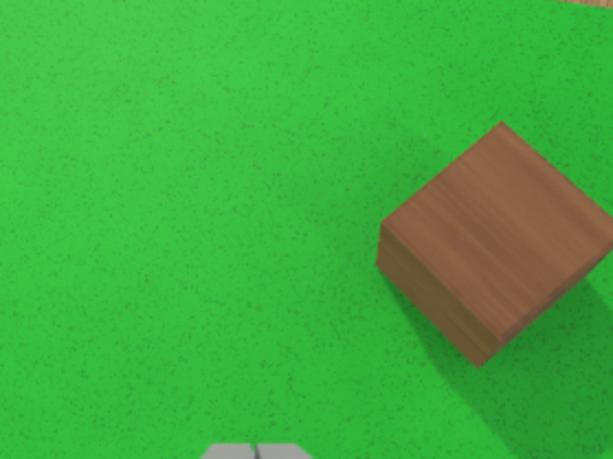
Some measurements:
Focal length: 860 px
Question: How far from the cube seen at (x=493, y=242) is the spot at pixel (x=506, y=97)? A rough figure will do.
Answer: 3 in.

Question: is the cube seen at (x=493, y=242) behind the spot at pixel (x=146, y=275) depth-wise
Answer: No.

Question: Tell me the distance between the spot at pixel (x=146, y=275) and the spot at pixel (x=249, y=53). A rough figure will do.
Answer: 4 in.

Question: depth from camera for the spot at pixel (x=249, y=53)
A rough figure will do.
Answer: 13 in.

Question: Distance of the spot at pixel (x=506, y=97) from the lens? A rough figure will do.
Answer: 13 in.

